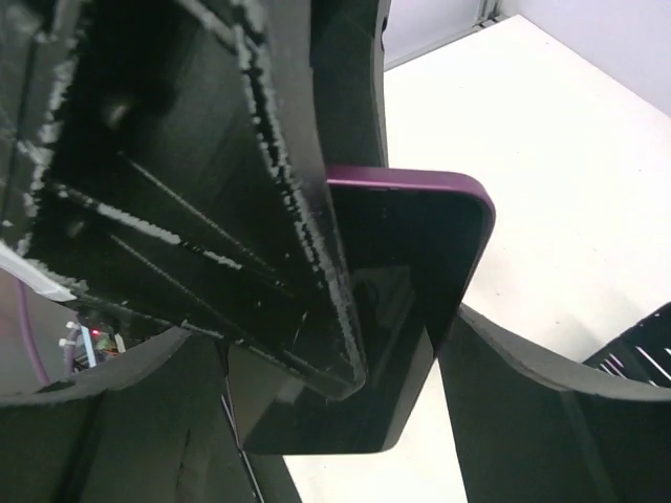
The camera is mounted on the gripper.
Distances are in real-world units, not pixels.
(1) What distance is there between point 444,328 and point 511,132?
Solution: 58.3 centimetres
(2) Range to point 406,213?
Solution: 9.4 centimetres
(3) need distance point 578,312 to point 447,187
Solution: 46.4 centimetres
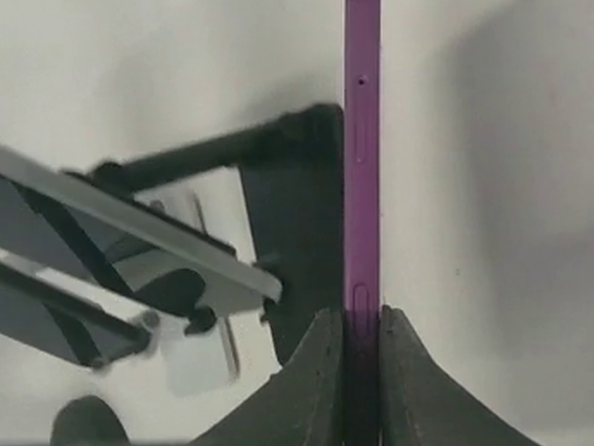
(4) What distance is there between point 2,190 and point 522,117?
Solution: 17.1 centimetres
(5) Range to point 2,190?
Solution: 21.4 centimetres
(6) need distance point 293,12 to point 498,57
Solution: 11.6 centimetres
